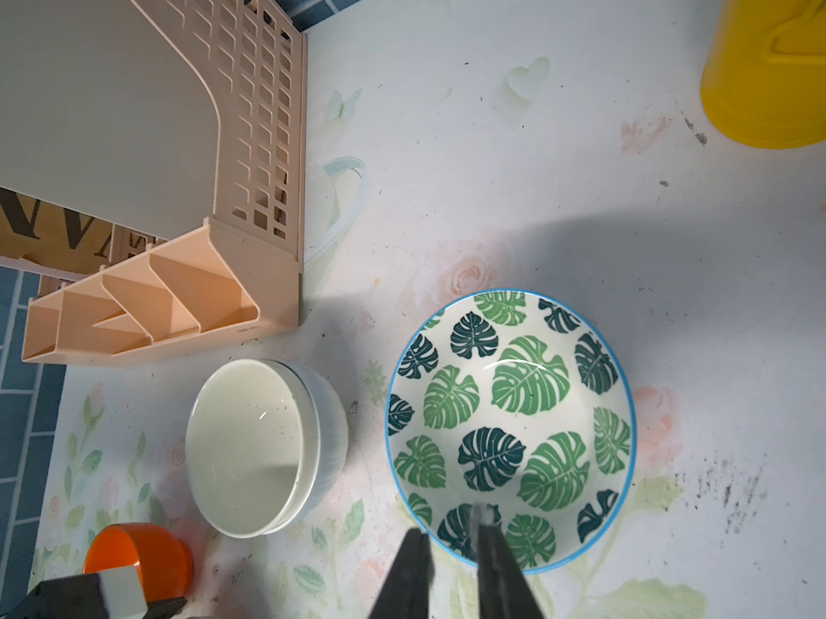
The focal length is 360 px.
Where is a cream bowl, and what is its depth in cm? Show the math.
Pixel: (245, 447)
Endpoints: (185, 448), (347, 448)
Span in the image = 347 − 185 = 162 px
True span ≈ 12.2 cm
Distance from the camera = focal length × true span / span in the image = 360 × 12.2 / 162 = 27.1 cm
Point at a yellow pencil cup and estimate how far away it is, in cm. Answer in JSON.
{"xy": [816, 74], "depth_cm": 16.9}
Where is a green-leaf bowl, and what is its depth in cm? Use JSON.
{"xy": [508, 419], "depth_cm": 22.3}
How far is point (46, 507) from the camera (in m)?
0.532
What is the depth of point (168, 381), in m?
0.447
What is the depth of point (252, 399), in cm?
29.7
